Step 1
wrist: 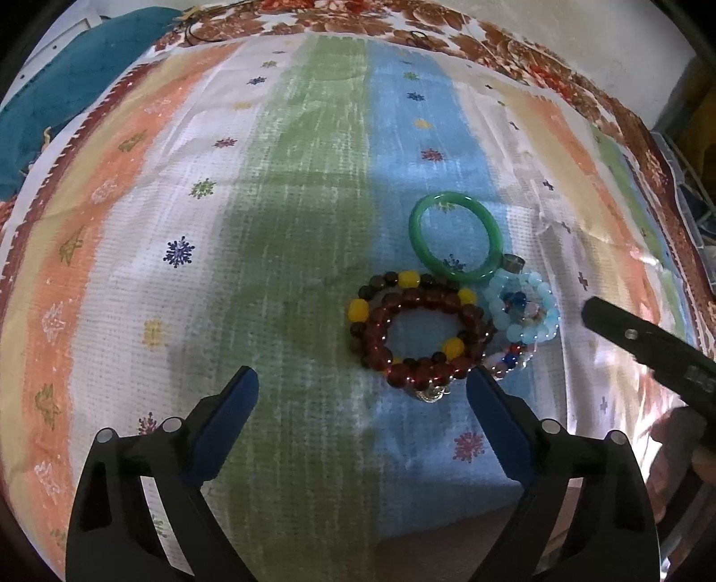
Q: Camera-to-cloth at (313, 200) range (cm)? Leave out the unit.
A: 18.6
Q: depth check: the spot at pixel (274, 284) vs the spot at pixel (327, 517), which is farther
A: spot at pixel (274, 284)
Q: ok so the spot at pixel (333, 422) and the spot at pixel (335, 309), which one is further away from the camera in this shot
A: spot at pixel (335, 309)
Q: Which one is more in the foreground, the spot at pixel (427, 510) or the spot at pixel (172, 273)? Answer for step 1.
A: spot at pixel (427, 510)
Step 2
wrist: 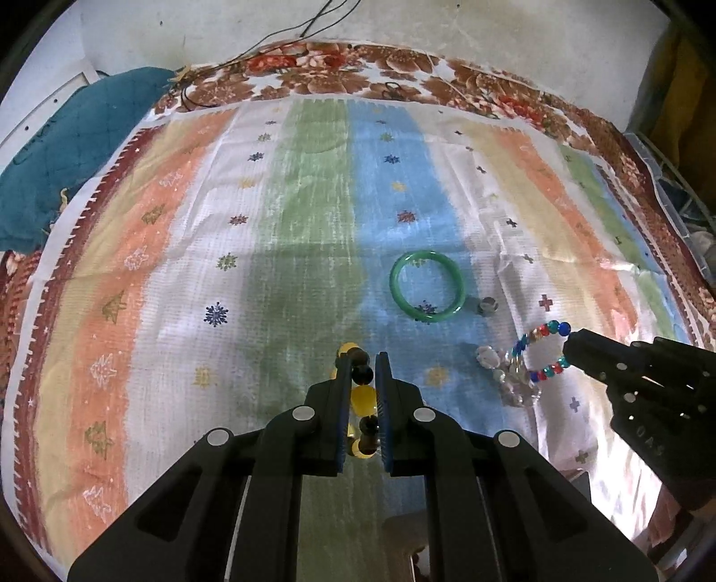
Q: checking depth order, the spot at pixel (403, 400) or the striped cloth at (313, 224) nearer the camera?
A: spot at pixel (403, 400)
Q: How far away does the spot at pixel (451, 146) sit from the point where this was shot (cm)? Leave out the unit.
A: 39.1
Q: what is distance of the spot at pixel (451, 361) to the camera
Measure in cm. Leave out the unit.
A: 22.2
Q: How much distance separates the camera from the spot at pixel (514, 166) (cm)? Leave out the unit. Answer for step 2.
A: 39.9
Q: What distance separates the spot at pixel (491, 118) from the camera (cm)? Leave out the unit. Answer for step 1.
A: 27.3
